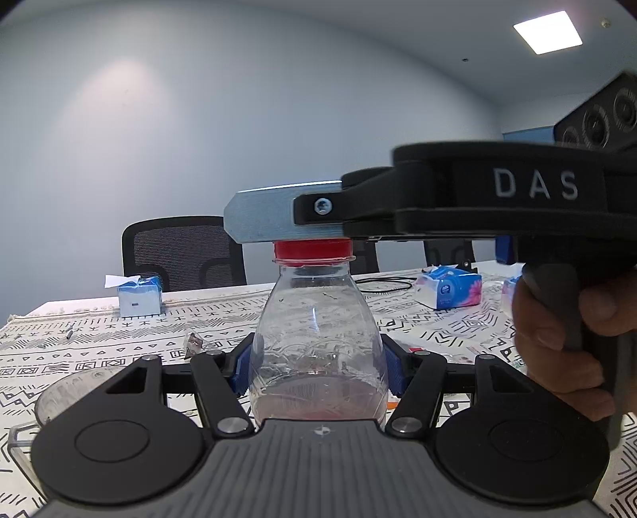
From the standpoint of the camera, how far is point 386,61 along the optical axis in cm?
199.2

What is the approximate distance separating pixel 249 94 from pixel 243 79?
0.413 ft

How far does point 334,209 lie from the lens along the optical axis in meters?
0.089

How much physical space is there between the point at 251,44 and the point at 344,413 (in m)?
2.207

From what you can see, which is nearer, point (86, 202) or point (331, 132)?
point (86, 202)

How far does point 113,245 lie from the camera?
51.42 inches

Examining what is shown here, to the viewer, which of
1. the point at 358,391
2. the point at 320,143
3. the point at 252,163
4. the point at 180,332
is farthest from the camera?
the point at 320,143

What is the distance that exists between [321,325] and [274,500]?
74mm

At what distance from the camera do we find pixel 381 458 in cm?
5.1

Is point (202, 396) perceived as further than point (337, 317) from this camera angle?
No

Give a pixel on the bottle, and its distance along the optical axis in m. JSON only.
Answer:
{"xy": [319, 339], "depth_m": 0.108}

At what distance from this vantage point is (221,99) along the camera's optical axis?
4.906 feet

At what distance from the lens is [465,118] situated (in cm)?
248.5

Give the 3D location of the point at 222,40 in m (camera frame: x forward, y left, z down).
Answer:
(1.424, 0.665, -1.561)

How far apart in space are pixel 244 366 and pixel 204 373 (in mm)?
25

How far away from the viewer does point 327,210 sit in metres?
0.091

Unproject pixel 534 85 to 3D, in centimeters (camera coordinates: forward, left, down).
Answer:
(214.8, -239.8, -213.2)

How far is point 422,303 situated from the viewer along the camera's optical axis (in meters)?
0.647
